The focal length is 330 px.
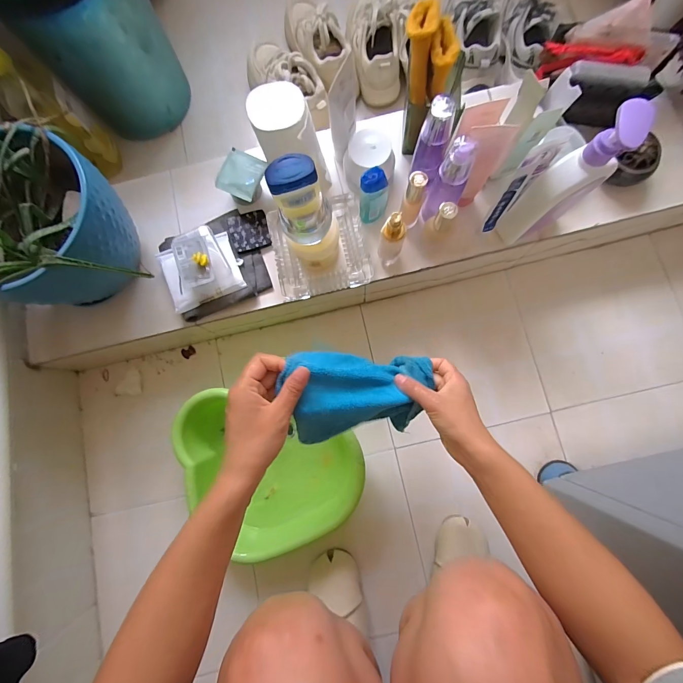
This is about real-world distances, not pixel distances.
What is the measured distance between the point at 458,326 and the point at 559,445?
0.882 feet

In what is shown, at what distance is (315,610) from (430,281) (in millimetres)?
517

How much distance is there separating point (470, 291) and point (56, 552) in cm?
81.1

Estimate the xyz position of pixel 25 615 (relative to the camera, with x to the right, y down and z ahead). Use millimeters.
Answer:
(-414, 359, 438)

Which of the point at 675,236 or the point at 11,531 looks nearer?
the point at 11,531

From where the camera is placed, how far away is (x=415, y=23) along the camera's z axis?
446 mm

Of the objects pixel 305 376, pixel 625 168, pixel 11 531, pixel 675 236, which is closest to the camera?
pixel 305 376

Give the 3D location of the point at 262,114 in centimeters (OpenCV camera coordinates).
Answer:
(-11.2, -31.9, 47.0)

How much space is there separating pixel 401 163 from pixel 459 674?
0.638 m

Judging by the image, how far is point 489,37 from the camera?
2.063 feet

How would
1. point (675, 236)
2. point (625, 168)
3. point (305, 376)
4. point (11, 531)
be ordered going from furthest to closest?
point (675, 236), point (625, 168), point (11, 531), point (305, 376)

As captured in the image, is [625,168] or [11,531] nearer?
[11,531]

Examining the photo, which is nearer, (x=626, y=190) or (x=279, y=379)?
(x=279, y=379)

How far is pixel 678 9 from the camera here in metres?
0.584

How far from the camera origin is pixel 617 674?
259mm

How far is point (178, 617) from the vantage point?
261mm

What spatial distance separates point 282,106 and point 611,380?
699mm

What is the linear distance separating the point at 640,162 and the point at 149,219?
2.551 feet

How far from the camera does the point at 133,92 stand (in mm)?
610

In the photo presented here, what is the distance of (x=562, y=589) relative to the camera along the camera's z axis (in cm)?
29.4

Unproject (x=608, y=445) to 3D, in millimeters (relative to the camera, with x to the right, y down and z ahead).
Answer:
(462, 180, 579)

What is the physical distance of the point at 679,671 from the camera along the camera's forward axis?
0.778ft

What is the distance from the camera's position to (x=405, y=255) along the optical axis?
0.551 m
